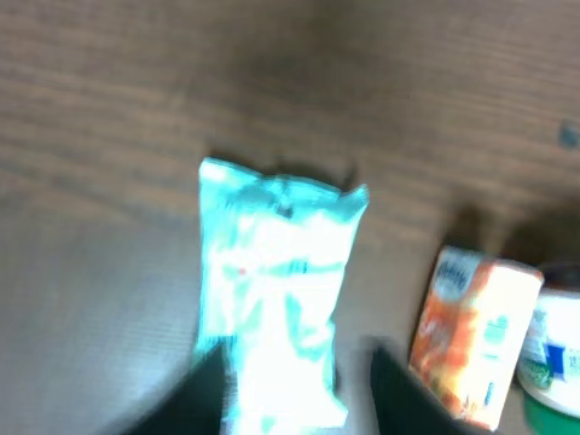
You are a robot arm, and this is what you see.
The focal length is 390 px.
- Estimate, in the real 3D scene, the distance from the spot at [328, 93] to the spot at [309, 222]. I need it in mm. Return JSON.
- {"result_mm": 72}
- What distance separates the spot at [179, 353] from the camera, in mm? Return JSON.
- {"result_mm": 210}
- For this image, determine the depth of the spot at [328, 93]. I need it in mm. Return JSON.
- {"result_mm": 208}
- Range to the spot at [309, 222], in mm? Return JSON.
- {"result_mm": 187}
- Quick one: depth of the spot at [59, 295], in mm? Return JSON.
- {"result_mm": 202}
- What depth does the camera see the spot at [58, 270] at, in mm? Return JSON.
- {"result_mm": 201}
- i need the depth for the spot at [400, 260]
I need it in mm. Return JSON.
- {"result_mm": 218}
